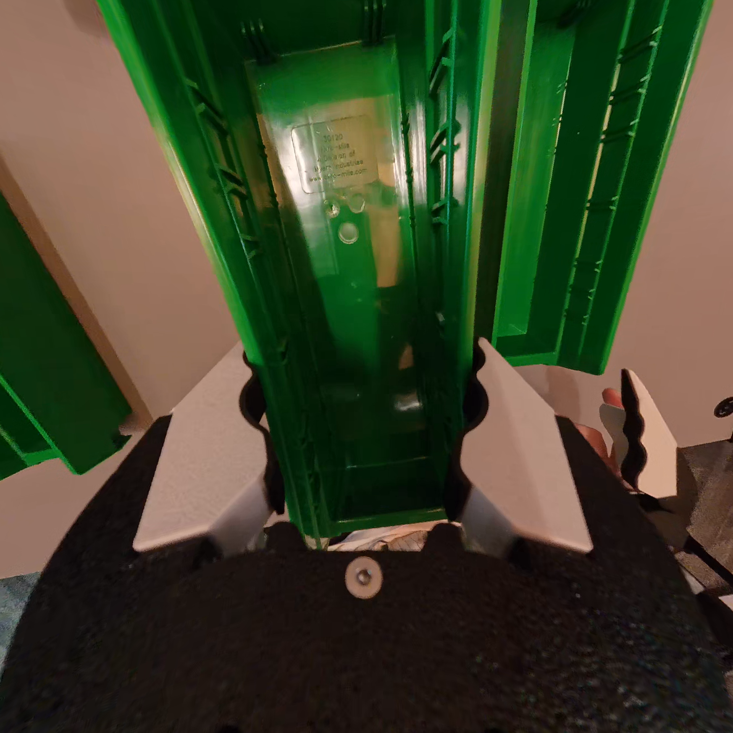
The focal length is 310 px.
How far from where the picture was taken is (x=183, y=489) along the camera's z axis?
0.222 feet

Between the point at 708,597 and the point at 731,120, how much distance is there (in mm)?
404

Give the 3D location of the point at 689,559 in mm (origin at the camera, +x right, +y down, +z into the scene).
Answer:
(1559, 930, 1485)

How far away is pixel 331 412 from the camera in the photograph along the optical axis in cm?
20.8

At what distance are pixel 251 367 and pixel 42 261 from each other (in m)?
0.33

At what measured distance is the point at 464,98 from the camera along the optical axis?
0.303ft

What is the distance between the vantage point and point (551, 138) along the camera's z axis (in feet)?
0.91

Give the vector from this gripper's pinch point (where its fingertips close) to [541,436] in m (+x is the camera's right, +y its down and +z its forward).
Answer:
(0.046, 0.033, -0.072)

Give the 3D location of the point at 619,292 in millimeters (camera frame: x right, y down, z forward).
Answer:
(199, -58, 242)

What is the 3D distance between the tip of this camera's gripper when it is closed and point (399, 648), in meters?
0.12

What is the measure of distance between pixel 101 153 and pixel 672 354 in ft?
2.11

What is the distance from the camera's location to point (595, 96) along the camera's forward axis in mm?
237

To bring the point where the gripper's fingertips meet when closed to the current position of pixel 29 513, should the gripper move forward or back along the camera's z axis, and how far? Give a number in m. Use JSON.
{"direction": "forward", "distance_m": 0.258}

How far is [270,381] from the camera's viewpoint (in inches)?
4.71

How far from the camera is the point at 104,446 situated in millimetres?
304

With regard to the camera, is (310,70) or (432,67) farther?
(310,70)

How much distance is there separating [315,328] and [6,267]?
0.905 feet

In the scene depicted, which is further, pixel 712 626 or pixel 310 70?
pixel 712 626

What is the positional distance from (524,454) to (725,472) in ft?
8.05

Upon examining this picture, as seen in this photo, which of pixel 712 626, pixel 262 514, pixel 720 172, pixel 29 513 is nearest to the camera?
pixel 262 514

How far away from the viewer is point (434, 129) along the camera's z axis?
0.12 m

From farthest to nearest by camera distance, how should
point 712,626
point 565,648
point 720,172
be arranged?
point 720,172 → point 712,626 → point 565,648

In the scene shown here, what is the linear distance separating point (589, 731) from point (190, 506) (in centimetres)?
7.0

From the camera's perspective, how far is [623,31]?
0.692 ft

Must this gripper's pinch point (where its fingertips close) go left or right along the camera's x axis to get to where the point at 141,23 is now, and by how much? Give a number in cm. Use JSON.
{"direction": "left", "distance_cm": 5.8}

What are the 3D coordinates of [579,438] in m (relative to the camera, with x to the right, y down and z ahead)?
(0.056, 0.019, 0.080)

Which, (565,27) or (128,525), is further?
(565,27)
